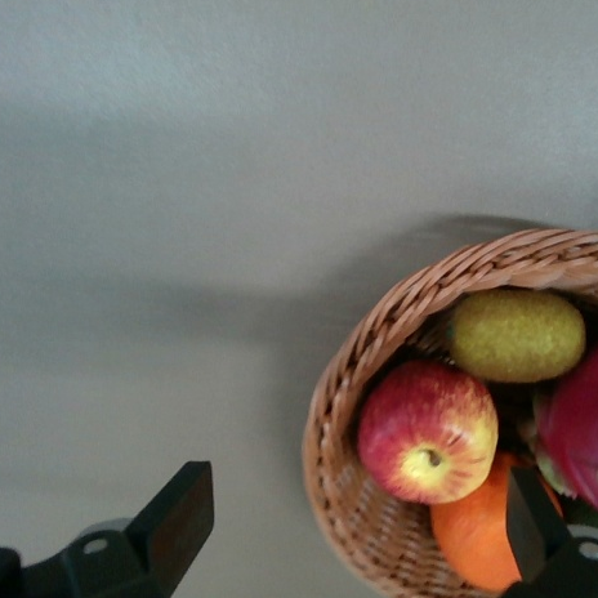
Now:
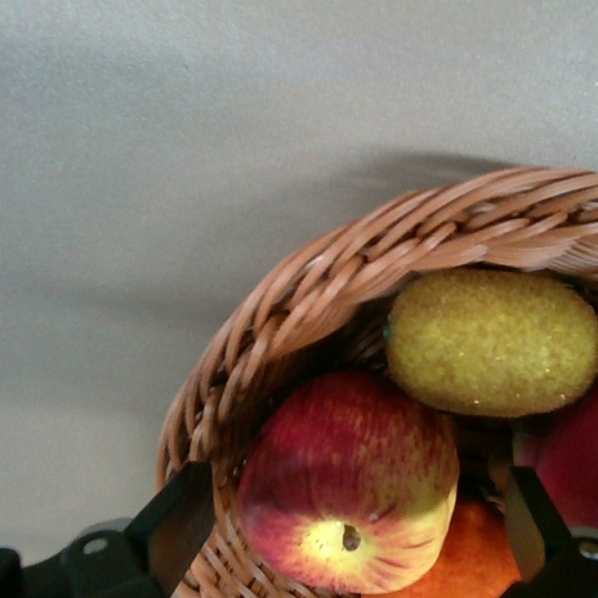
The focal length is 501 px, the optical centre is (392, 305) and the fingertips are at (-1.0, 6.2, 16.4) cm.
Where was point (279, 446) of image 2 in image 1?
[387, 403]
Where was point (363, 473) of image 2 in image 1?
[443, 414]
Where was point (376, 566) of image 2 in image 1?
[450, 478]
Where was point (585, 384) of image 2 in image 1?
[576, 358]
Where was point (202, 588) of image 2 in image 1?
[331, 506]
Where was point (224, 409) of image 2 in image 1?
[355, 381]
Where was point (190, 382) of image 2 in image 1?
[333, 363]
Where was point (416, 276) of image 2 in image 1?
[467, 295]
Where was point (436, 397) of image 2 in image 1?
[483, 369]
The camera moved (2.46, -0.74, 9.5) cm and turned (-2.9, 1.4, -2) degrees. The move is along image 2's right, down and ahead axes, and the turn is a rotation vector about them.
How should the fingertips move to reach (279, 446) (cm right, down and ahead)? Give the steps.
Match in image 1: (387, 403)
Lens distortion: small
Without the rotation = (387, 403) rotated by (2.9, -1.4, 2) degrees = (372, 377)
Parallax in x = 372 - 279 = 93 px
Pixels from centre = 372 - 392 = -20 px
Depth = (focal length × move right - pixels from centre × move ahead) / parallax = (501 × 2.46 - (-20) × 9.5) / 93 = (1232.46 - (-190)) / 93 = 1422.46 / 93 = 15.3 cm
Right of the camera = (x - centre x) × depth / focal length = (279 - 392) × 15.3 / 501 = -3.5 cm
Down from the camera = (y - centre y) × depth / focal length = (446 - 305) × 15.3 / 501 = 4.3 cm
Offset = (right, down, depth) - fingertips = (-3.5, 4.3, 15.3) - (-1.0, 6.2, 16.4) = (-2.5, -1.9, -1.1) cm
Is that point where the fingertips would close? no
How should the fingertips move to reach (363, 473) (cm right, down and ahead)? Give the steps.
Match in image 1: (443, 414)
Lens distortion: small
Without the rotation = (443, 414) rotated by (2.9, -1.4, 2) degrees = (427, 389)
Parallax in y = 389 - 473 = -84 px
Pixels from centre = 389 - 305 = 84 px
Depth = (focal length × move down - pixels from centre × move ahead) / parallax = (501 × (-0.74) - 84 × 9.5) / (-84) = (-370.74 - 798) / (-84) = -1168.74 / (-84) = 13.9 cm
Right of the camera = (x - centre x) × depth / focal length = (363 - 392) × 13.9 / 501 = -0.8 cm
Down from the camera = (y - centre y) × depth / focal length = (473 - 305) × 13.9 / 501 = 4.7 cm
Offset = (right, down, depth) - fingertips = (-0.8, 4.7, 13.9) - (-1.0, 6.2, 16.4) = (0.2, -1.5, -2.5) cm
Is that point where the fingertips would close? maybe
